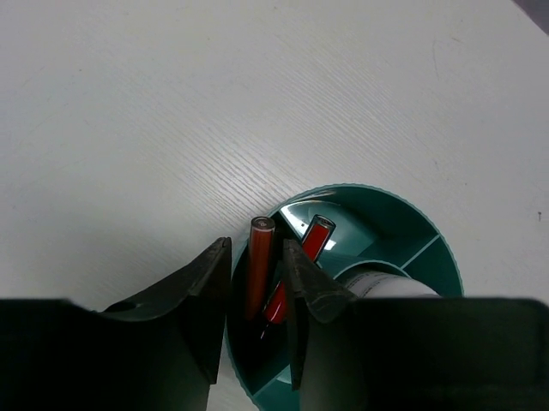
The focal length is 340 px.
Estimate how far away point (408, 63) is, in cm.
32.1
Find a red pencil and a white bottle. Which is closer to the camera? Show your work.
Red pencil: pixel (258, 267), depth ≈ 18.3 cm
White bottle: pixel (390, 285), depth ≈ 15.1 cm
Comparison: 15.1 < 18.3
Answer: white bottle
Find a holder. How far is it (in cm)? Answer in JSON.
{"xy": [403, 224], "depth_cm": 22.6}
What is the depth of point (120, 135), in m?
0.269
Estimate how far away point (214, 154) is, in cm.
28.1
